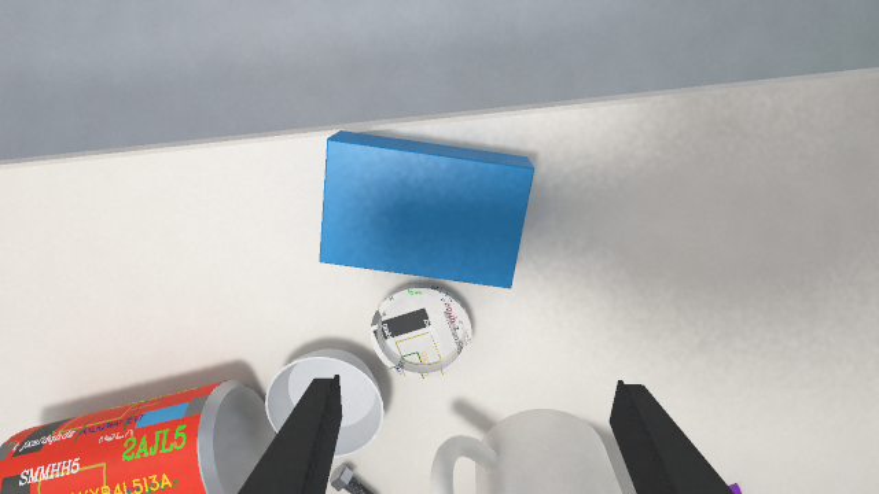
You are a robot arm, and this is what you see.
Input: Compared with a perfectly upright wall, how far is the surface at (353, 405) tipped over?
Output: Approximately 90 degrees.
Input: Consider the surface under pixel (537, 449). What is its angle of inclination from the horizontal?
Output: Approximately 90 degrees.
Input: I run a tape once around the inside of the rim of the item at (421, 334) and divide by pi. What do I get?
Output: Approximately 4.4 cm.
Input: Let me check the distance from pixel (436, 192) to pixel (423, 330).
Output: Approximately 8.2 cm.
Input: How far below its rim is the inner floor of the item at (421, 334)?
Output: Approximately 0.8 cm.
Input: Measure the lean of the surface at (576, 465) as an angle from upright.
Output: Approximately 0 degrees.
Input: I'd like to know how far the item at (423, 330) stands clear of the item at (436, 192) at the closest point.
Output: Approximately 1.2 cm.
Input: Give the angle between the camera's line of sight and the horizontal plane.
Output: Approximately 71 degrees.
